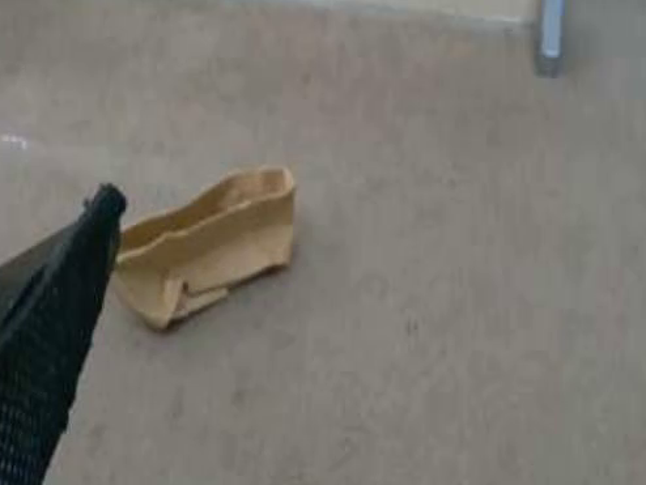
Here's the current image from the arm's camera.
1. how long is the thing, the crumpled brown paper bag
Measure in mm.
185 millimeters
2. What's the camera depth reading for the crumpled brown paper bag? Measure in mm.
620 millimeters
